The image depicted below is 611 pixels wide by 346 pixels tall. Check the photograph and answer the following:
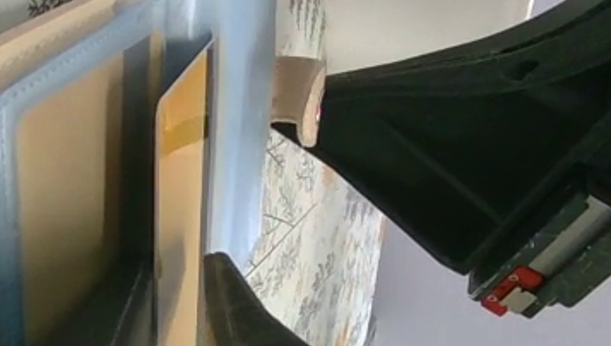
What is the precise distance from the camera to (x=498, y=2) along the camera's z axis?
0.925 ft

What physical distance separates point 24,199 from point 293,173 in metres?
0.218

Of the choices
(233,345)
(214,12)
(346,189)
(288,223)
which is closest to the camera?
(233,345)

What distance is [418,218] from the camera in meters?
0.238

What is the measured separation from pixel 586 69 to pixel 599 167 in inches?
1.08

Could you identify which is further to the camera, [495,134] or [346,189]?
[346,189]

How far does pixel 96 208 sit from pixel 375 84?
0.420 feet

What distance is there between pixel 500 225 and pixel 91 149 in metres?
0.145

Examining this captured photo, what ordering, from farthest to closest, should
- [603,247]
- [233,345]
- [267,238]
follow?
[267,238]
[603,247]
[233,345]

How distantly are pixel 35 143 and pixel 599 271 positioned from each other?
0.167m

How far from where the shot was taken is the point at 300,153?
316mm

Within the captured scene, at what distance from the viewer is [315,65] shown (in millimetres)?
228

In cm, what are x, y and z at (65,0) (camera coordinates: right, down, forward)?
(-3.9, -2.8, 11.6)

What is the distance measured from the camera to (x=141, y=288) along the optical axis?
0.117 metres

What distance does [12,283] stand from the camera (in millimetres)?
95

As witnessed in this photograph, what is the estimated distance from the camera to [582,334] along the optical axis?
0.796 metres

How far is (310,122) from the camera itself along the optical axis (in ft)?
0.760

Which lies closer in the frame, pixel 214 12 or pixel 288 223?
pixel 214 12

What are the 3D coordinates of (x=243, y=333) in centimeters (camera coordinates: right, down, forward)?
(-0.8, 2.1, 9.6)

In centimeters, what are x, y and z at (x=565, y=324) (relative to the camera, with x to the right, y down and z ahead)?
(26.1, 15.5, 79.9)

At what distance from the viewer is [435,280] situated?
2.692ft

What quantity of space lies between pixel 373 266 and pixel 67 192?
2.096 ft

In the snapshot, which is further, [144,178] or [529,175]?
[529,175]
